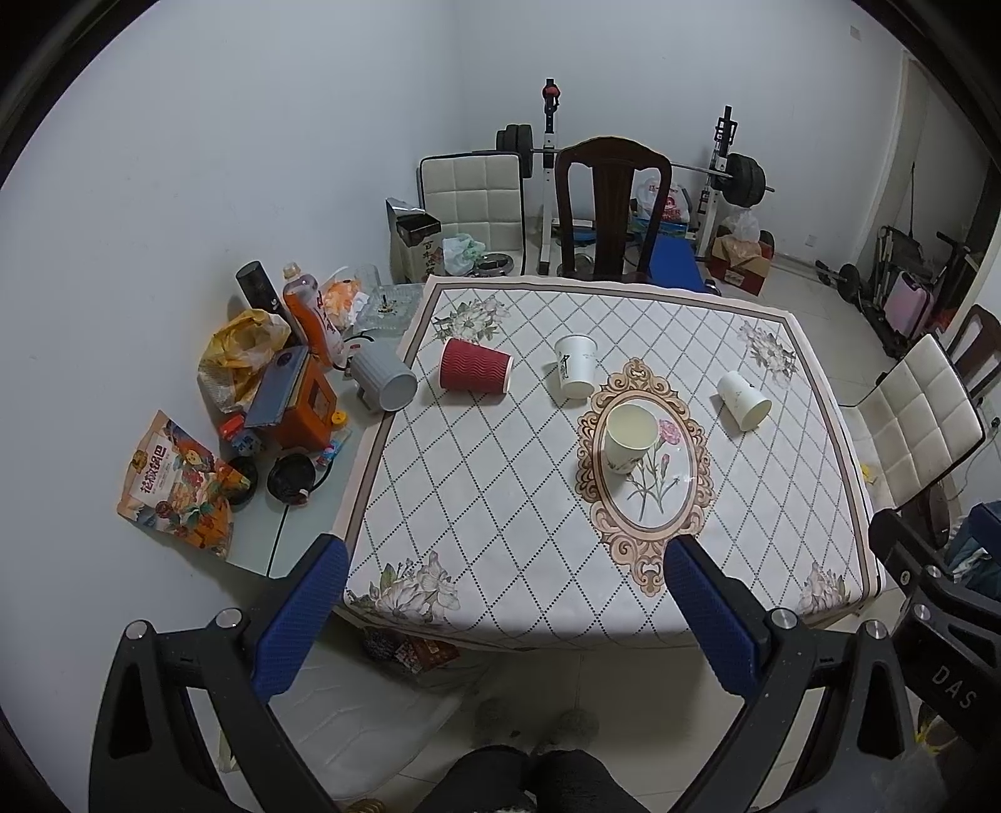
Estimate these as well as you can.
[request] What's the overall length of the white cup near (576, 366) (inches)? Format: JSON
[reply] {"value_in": 4.3}
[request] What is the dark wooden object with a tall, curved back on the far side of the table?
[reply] A chair
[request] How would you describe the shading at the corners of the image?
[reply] Dark, with rounded black edges
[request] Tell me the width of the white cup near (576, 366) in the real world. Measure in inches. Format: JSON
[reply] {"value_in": 2.5}
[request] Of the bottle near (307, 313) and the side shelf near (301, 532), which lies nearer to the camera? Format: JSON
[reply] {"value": "side shelf"}
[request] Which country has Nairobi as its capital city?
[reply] Nairobi is the capital city of Kenya.
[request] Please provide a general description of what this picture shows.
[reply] A wide-angle view shows a two-jawed gripper in front of a table with a patterned cloth and several cups, with household items to the left and chairs and exercise equipment behind.
